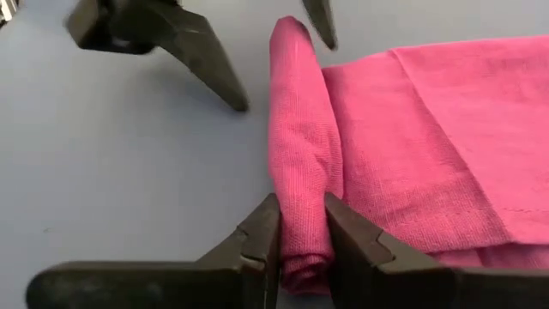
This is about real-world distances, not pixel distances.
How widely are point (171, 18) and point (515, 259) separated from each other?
179 mm

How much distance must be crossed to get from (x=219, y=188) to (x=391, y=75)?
10.8 cm

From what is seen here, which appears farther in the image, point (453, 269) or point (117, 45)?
point (117, 45)

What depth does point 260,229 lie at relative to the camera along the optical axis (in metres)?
0.07

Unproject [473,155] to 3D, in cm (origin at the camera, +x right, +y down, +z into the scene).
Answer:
(8.5, 0.0, 11.8)

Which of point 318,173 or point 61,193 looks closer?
point 318,173

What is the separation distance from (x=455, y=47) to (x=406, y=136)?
6.8 centimetres

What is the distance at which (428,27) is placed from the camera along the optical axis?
0.591 ft

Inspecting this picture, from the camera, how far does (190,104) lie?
0.16 m

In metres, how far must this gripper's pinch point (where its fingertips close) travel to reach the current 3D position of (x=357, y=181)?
0.03

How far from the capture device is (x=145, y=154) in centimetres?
14.6

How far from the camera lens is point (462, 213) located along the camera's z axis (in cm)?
10.4

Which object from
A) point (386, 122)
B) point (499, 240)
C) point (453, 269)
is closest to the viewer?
point (453, 269)

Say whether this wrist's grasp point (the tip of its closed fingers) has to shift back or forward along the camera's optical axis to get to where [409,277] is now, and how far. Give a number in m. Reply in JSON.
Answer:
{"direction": "back", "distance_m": 0.062}

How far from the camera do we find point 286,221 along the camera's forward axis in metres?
0.09

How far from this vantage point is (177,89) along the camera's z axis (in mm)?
171

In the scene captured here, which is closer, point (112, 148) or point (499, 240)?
point (499, 240)

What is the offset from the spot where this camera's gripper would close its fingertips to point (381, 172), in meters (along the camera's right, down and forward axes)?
(0.034, -0.011, 0.009)

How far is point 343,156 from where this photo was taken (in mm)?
126

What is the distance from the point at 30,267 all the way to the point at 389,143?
0.539ft

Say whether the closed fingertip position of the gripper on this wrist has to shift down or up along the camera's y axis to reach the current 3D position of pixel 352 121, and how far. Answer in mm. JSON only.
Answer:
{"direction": "up", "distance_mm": 35}

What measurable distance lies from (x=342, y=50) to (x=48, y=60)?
0.679 ft

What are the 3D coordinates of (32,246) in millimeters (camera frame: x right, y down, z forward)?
(-107, 40, 121)

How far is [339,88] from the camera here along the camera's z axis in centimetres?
14.8

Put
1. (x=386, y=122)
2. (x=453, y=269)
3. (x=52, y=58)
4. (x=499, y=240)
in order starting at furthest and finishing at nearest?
(x=52, y=58), (x=386, y=122), (x=499, y=240), (x=453, y=269)

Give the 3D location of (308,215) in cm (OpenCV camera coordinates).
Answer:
(1.0, 1.8, 8.5)

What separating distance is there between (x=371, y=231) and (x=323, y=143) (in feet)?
0.14
